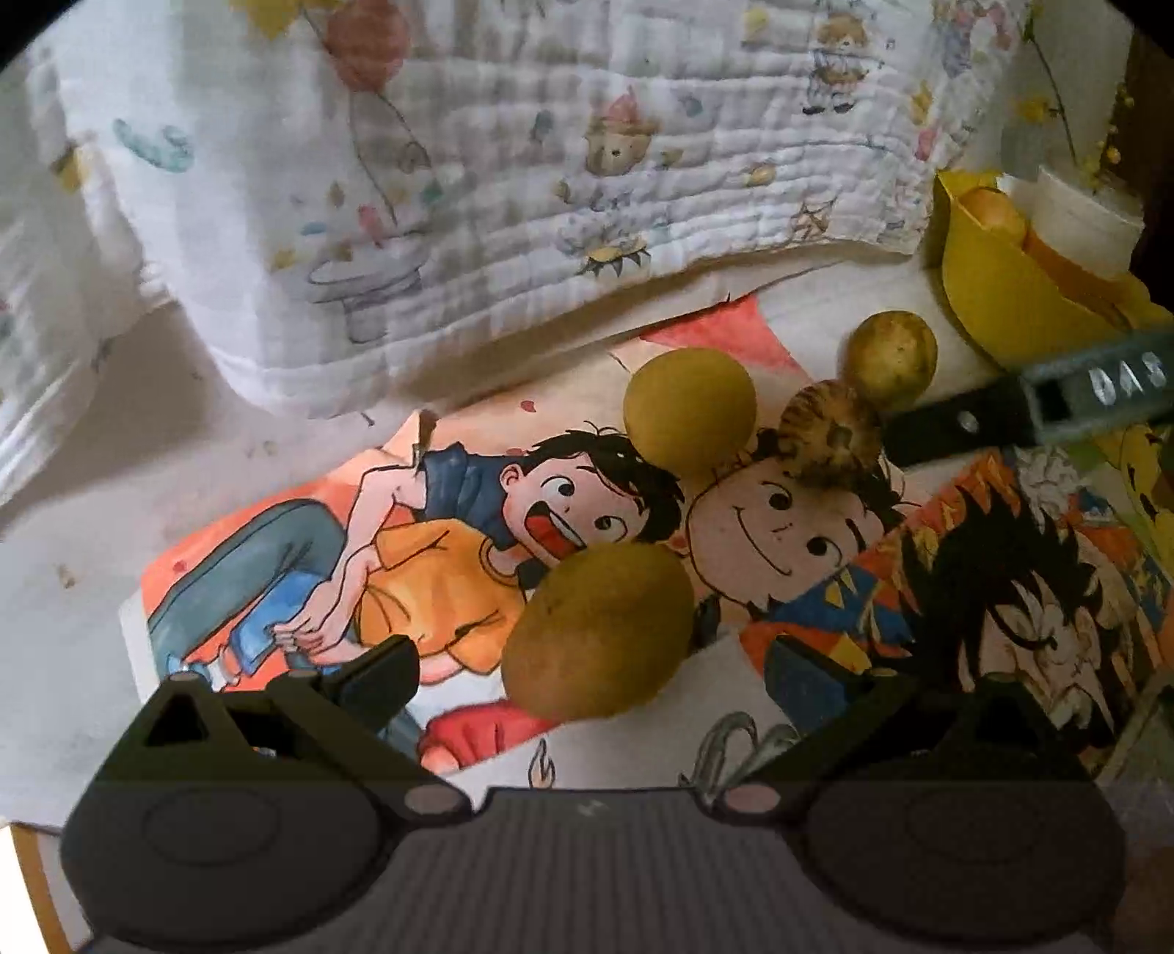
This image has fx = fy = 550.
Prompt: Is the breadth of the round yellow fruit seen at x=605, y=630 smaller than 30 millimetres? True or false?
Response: false

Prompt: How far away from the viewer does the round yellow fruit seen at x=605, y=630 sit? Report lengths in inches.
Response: 6 inches

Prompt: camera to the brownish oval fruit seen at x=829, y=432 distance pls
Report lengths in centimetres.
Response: 21 centimetres

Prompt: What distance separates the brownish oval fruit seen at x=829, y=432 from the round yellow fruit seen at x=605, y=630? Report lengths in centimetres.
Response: 13 centimetres

